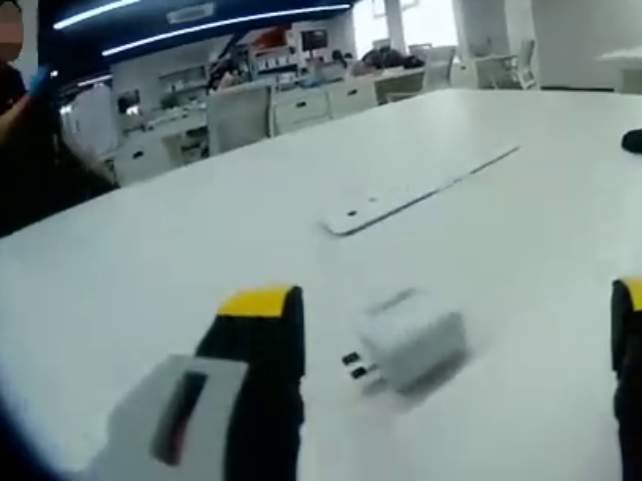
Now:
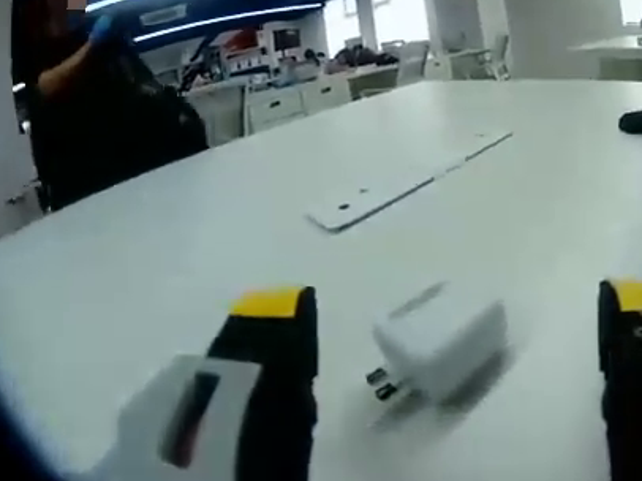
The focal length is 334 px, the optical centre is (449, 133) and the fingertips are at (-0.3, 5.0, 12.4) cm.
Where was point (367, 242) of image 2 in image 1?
[372, 248]
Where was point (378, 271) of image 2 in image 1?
[375, 274]
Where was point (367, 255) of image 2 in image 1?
[367, 259]
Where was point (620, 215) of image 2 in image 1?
[619, 235]
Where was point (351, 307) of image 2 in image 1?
[346, 305]
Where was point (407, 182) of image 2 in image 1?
[413, 192]
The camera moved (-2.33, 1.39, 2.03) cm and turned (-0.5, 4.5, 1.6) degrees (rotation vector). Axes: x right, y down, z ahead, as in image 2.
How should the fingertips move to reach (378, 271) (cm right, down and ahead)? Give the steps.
In image 1: (375, 274)
Lens distortion: large, but it has little effect on this depth
Corrected for the turn = (375, 274) rotated by (0.5, -4.5, -1.6) degrees = (351, 276)
Shift in x = 351 - 378 = -27 px
Pixels from centre = 351 - 449 = -98 px
Depth = (focal length * move right - pixels from centre * move ahead) / shift = (334 * (-2.33) - (-98) * 2.03) / (-27) = (-778.22 - (-198.94)) / (-27) = -579.28 / (-27) = 21.5 cm
Right of the camera: about -4.9 cm
Down from the camera: about 9.6 cm
Offset = (right, down, depth) - fingertips = (-4.9, 9.6, 21.5) - (-0.3, 5.0, 12.4) = (-4.6, 4.6, 9.1) cm
Between the fingers? no
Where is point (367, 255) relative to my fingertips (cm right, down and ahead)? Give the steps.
In image 1: (367, 259)
Lens distortion: small
Corrected for the turn = (367, 259) rotated by (0.5, -4.5, -1.6) degrees = (343, 261)
Shift in x = 343 - 367 = -24 px
Pixels from centre = 343 - 449 = -106 px
Depth = (focal length * move right - pixels from centre * move ahead) / shift = (334 * (-2.33) - (-106) * 2.03) / (-24) = (-778.22 - (-215.18)) / (-24) = -563.04 / (-24) = 23.5 cm
Right of the camera: about -6.1 cm
Down from the camera: about 9.2 cm
Offset = (right, down, depth) - fingertips = (-6.1, 9.2, 23.5) - (-0.3, 5.0, 12.4) = (-5.8, 4.2, 11.1) cm
Between the fingers? no
